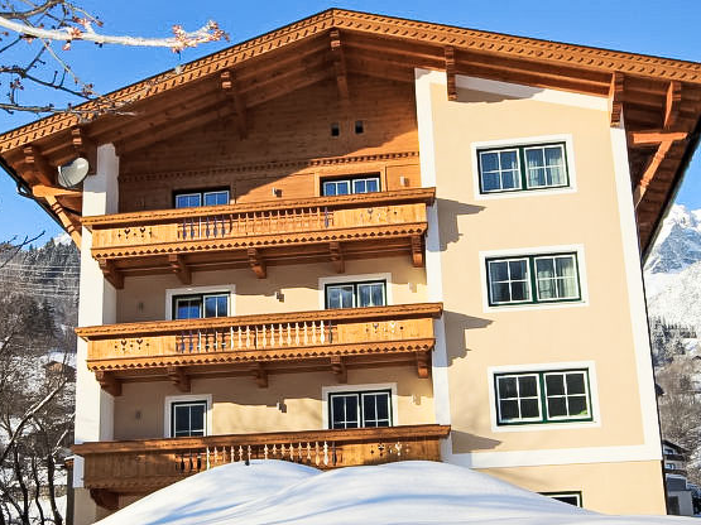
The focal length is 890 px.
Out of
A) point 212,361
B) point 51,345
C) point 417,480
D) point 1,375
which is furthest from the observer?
point 51,345

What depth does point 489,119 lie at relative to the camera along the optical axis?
22607mm

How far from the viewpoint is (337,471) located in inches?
576

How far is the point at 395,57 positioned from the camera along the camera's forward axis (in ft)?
75.5

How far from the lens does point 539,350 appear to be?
20622 mm

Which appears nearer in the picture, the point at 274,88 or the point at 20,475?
the point at 274,88

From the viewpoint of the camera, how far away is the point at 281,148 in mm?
23578

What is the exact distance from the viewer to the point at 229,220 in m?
22.2

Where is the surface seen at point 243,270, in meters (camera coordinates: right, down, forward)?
(-2.74, 0.21, 22.68)

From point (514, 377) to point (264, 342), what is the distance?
5.83 m

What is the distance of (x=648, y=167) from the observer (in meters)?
22.9

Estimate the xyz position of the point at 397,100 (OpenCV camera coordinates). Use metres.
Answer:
(1.18, -4.18, 23.76)

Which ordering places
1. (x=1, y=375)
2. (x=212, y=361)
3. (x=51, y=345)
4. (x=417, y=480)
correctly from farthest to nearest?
1. (x=51, y=345)
2. (x=1, y=375)
3. (x=212, y=361)
4. (x=417, y=480)

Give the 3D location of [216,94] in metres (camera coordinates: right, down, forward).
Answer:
(-3.40, -4.24, 22.86)

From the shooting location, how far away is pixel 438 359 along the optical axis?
20.6 metres

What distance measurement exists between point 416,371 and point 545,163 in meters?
5.92

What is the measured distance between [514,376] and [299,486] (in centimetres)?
853

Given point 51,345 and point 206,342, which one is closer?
point 206,342

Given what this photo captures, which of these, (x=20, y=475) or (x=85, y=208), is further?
(x=20, y=475)

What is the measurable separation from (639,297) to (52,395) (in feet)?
57.6

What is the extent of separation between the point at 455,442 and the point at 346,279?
498cm

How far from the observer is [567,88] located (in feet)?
73.7

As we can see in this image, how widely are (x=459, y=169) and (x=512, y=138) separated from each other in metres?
1.50
